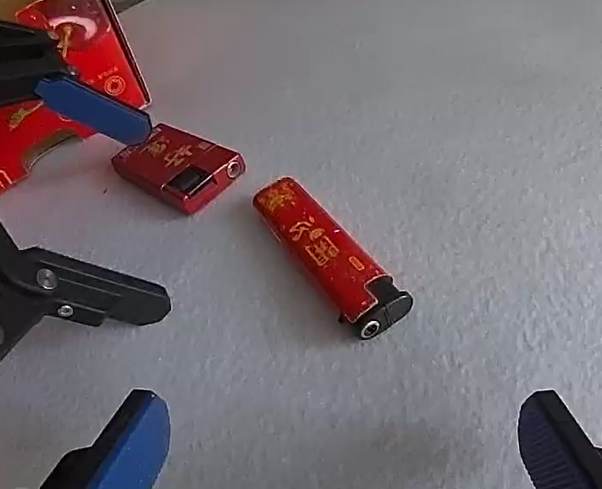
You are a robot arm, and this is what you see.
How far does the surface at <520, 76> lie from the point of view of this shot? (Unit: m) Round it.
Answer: 0.23
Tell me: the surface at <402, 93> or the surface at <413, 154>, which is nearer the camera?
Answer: surface at <413, 154>
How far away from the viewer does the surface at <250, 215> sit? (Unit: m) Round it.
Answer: 0.21
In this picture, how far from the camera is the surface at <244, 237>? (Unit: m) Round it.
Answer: 0.20
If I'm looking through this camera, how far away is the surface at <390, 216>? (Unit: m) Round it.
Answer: 0.19
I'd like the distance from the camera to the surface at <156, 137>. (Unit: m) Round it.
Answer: 0.25
